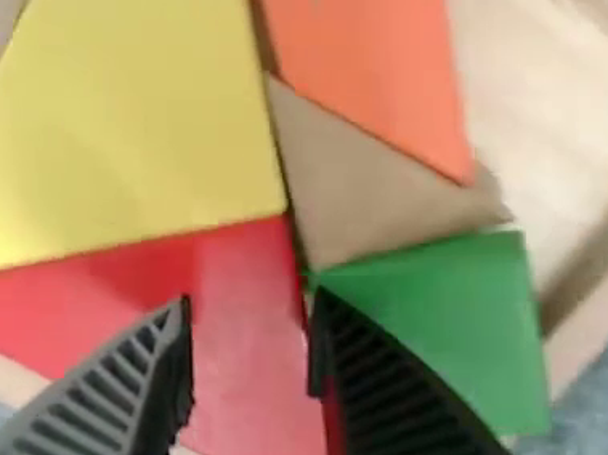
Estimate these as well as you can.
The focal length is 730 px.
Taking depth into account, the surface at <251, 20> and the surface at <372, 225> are 3.8 centimetres apart.
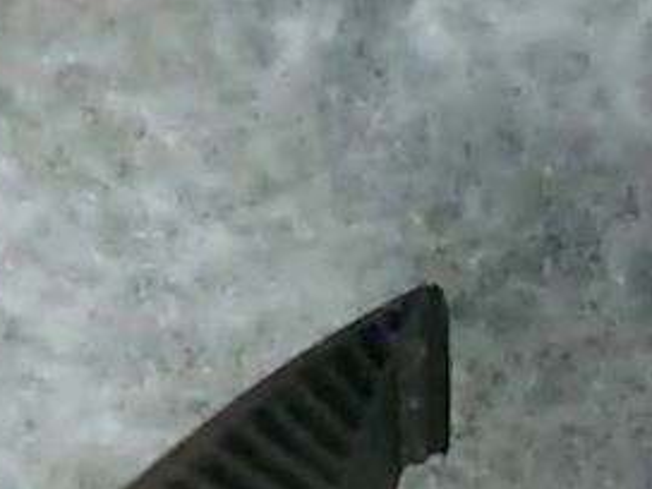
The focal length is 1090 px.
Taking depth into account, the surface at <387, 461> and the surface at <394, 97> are 4.0 centimetres apart.
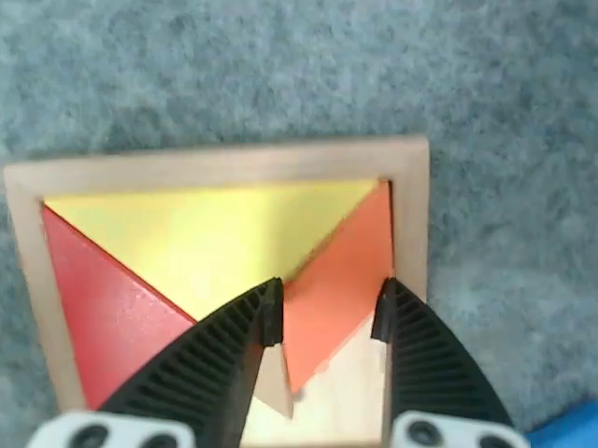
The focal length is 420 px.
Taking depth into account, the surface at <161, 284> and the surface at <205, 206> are 3.3 centimetres apart.
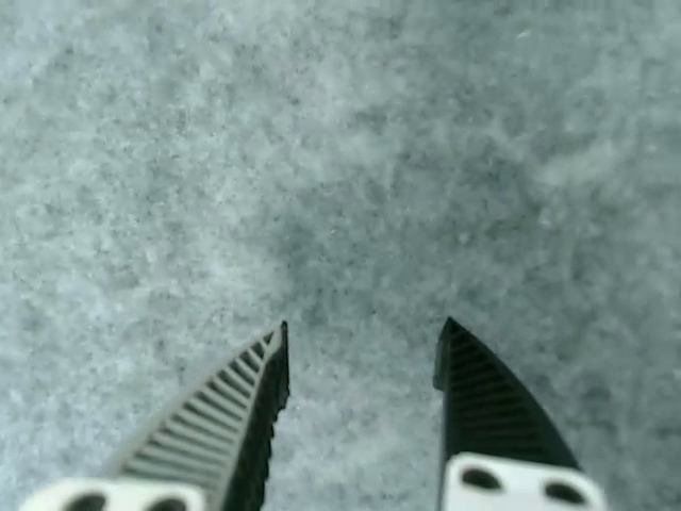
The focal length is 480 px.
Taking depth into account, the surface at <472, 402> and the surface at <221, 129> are 10.0 centimetres apart.
